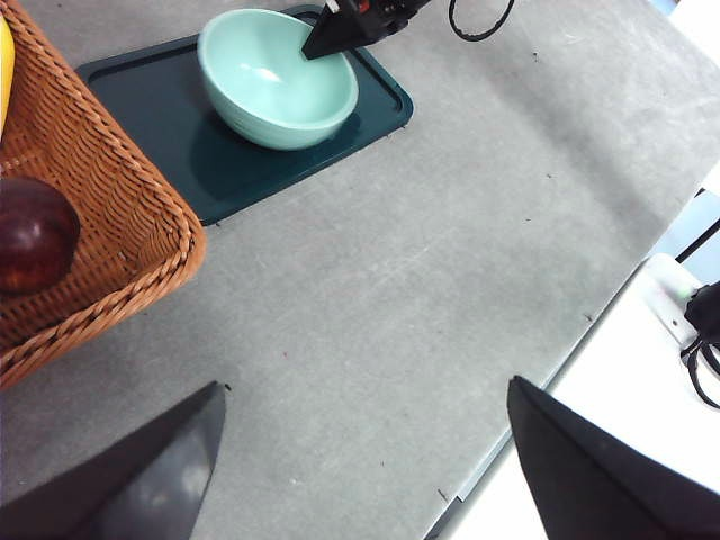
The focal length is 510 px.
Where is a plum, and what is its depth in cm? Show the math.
Pixel: (35, 230)
Edges: (40, 181), (40, 289)
Span in the image = 289 − 181 = 108 px
Actual span ≈ 6.0 cm
Distance = focal length × actual span ÷ span in the image = 510 × 6.0 ÷ 108 = 28.3 cm
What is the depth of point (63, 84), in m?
0.322
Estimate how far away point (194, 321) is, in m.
0.342
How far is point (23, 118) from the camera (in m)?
0.350
